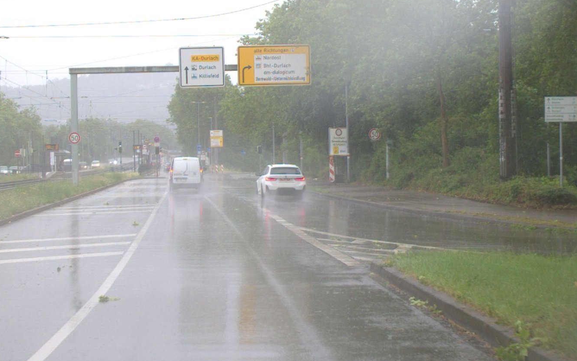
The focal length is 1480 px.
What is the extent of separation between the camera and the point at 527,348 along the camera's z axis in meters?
11.4

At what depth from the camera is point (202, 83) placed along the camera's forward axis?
73.8m

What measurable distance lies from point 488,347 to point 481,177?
43140 millimetres

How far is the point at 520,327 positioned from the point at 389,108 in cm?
6246

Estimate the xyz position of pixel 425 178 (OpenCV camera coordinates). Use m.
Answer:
(6.10, -0.10, 66.14)

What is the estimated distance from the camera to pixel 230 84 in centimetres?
7391

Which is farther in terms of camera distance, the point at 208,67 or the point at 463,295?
the point at 208,67

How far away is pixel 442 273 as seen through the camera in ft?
55.9

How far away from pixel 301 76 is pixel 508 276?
56819 millimetres

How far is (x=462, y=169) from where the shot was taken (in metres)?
61.0

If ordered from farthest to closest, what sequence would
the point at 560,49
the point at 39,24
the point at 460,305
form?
the point at 39,24
the point at 560,49
the point at 460,305

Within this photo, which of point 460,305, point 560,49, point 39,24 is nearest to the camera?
point 460,305

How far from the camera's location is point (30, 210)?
39.2 metres

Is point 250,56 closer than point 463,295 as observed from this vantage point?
No

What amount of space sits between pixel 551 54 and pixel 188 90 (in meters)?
22.3

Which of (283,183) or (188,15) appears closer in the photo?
(283,183)

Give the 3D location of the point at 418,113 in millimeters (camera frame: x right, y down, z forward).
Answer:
(6258, -3242, 71765)

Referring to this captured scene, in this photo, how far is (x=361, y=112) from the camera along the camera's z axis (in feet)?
235

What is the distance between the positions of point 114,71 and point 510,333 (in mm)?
62367

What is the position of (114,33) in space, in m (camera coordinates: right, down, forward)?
(-8.67, -7.25, 73.42)

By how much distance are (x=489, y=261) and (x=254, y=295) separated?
180 ft

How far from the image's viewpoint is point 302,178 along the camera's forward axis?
59.0 m

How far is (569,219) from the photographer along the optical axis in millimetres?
36390
